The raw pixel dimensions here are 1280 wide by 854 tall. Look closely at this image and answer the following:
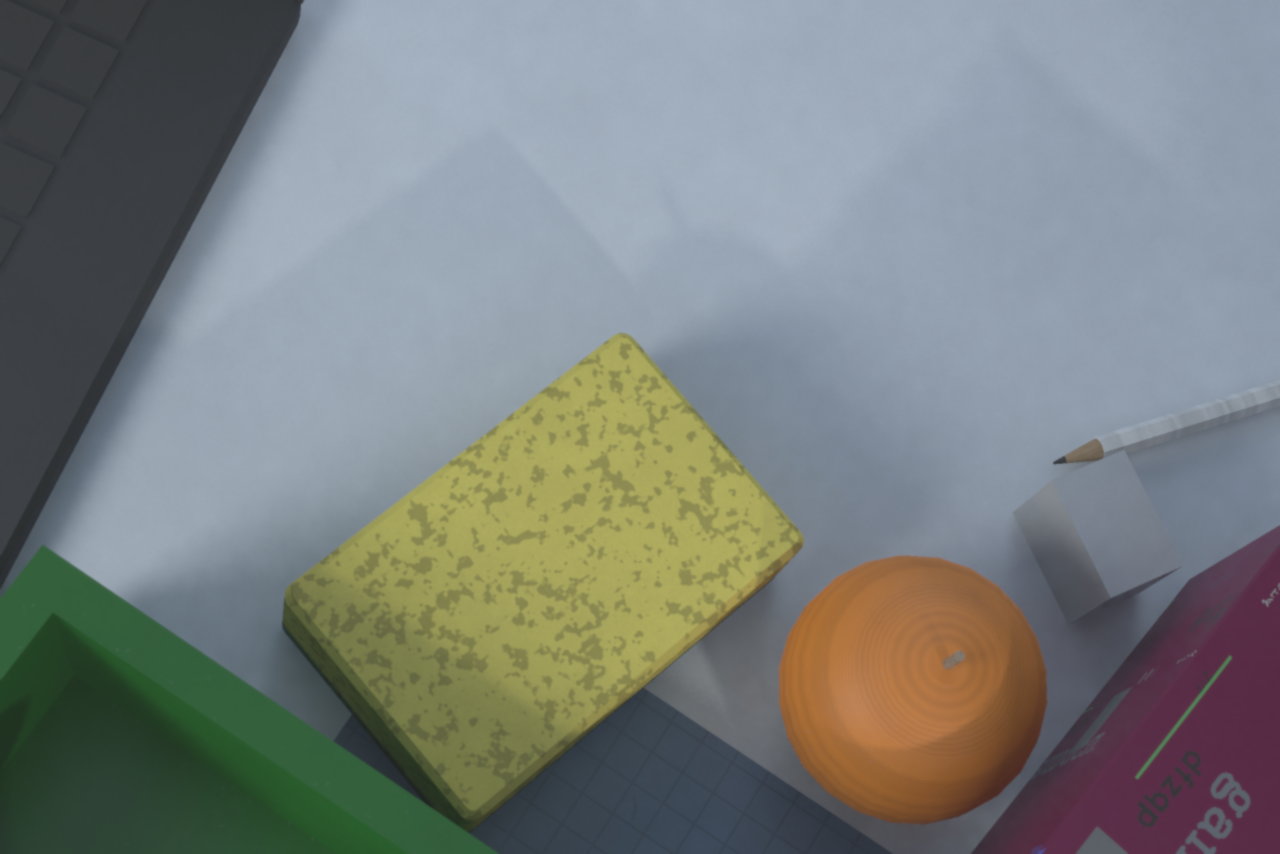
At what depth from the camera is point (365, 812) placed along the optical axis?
1.685ft

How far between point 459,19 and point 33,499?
184 mm

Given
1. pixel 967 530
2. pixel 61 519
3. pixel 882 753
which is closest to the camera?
pixel 882 753

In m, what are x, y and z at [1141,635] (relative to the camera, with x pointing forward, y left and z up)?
(0.637, -0.138, -0.058)

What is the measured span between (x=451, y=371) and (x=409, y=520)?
0.06m

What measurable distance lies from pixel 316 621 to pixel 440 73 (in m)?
0.17

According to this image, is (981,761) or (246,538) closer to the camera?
(981,761)

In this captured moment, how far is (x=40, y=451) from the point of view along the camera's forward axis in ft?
1.94

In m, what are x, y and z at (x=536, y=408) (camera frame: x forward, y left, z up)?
(0.590, 0.026, 0.005)

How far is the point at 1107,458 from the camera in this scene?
616 mm

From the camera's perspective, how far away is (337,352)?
62.3 centimetres

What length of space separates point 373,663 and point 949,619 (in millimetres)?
141

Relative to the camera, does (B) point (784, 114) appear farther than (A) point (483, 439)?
Yes

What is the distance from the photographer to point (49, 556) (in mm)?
519

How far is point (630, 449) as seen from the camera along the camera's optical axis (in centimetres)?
59.1

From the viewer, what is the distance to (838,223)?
659mm

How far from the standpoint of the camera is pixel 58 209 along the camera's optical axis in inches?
24.00
